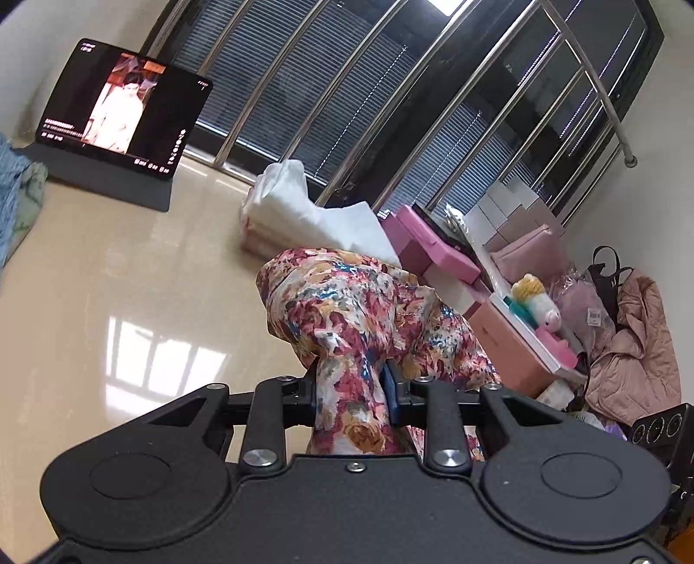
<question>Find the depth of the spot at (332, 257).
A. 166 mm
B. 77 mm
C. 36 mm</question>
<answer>A. 166 mm</answer>
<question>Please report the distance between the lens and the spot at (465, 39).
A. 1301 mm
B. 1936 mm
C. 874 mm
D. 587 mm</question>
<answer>D. 587 mm</answer>
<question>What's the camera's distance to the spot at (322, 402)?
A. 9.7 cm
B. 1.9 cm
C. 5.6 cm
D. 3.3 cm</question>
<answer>A. 9.7 cm</answer>
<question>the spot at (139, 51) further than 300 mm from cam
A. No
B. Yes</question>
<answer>B. Yes</answer>
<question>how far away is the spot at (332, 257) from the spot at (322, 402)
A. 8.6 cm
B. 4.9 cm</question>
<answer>A. 8.6 cm</answer>
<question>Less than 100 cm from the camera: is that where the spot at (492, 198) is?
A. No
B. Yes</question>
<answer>B. Yes</answer>
